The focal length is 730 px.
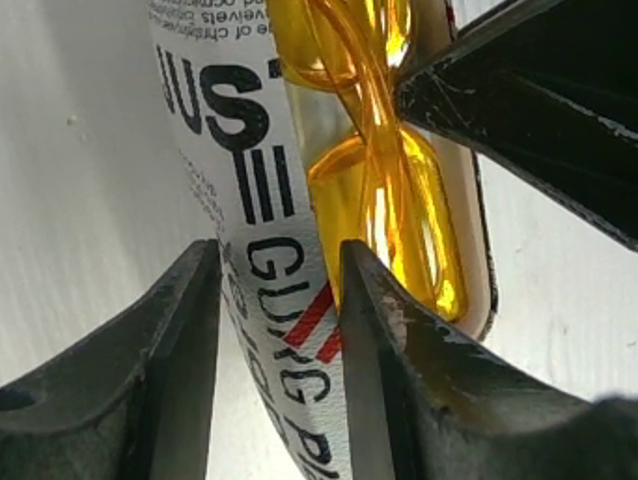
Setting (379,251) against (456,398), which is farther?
(379,251)

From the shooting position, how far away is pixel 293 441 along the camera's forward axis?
0.530 ft

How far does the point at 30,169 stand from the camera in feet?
0.590

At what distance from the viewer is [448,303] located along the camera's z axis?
20.8 centimetres

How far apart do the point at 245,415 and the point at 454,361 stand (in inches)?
6.16

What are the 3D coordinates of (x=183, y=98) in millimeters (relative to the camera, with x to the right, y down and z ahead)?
(-25, -26, 130)

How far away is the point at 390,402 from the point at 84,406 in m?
0.031

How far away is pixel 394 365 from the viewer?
3.42 inches

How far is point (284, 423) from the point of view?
160 mm

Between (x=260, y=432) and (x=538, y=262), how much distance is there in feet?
0.379

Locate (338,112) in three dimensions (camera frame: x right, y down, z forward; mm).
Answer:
(5, -33, 188)

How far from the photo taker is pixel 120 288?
201 mm

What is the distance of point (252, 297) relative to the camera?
14.1cm

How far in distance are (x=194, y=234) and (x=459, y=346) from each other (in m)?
0.126

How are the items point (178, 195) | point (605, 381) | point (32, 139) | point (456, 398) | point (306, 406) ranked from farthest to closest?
point (605, 381) → point (178, 195) → point (32, 139) → point (306, 406) → point (456, 398)

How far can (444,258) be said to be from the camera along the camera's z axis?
0.204 m

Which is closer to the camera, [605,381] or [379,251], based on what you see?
[379,251]
